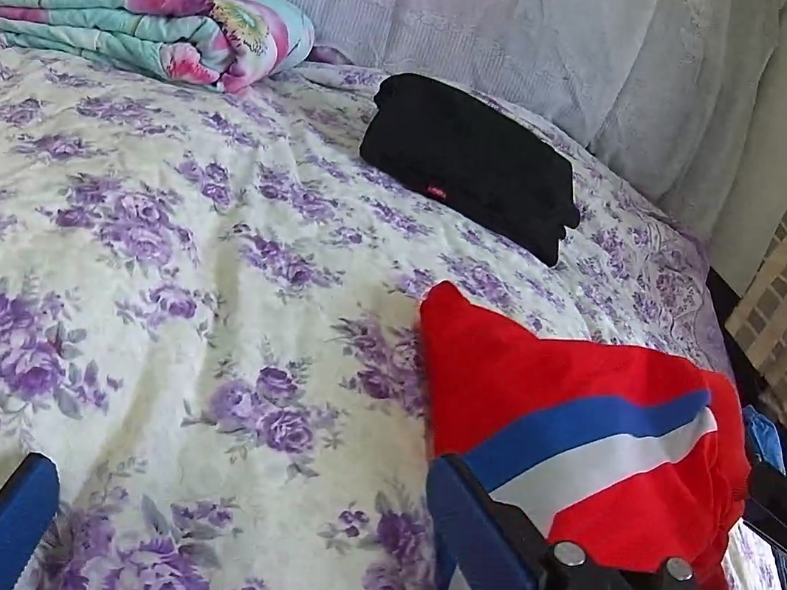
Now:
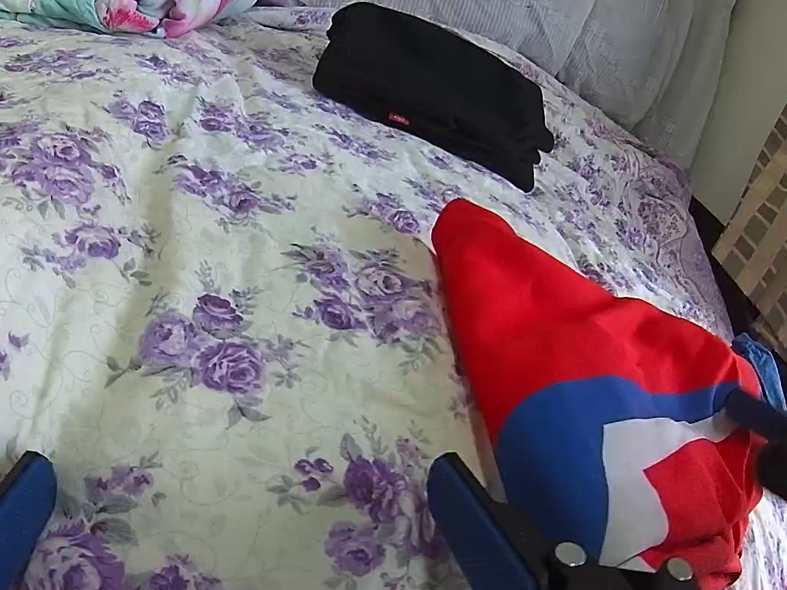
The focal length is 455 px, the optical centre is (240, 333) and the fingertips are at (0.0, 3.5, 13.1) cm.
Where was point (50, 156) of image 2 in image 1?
[133, 217]
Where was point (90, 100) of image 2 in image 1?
[163, 159]
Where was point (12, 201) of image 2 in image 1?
[103, 258]
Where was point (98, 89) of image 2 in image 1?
[169, 148]
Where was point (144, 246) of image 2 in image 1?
[214, 310]
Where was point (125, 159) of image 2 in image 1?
[196, 223]
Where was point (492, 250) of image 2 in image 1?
[512, 333]
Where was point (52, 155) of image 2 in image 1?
[134, 215]
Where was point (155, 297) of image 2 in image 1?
[224, 362]
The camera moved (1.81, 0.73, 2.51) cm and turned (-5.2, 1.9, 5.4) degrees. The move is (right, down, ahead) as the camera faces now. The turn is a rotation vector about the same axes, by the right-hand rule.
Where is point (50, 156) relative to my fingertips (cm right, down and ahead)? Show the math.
Match in image 1: (133, 217)
Lens distortion: too large to triangulate
Depth by eye ≈ 17.0 cm
Right of the camera ≈ -8.0 cm
Down from the camera ≈ -7.4 cm
Offset = (right, down, depth) − fingertips = (-8.0, -7.4, 17.0) − (0.0, 3.5, 13.1) = (-8.0, -10.9, 3.9) cm
Between the fingers? no
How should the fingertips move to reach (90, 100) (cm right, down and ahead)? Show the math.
Match in image 1: (163, 159)
Lens distortion: too large to triangulate
Depth by eye ≈ 22.4 cm
Right of the camera ≈ -8.5 cm
Down from the camera ≈ -13.2 cm
Offset = (right, down, depth) − fingertips = (-8.5, -13.2, 22.4) − (0.0, 3.5, 13.1) = (-8.5, -16.7, 9.3) cm
Between the fingers? no
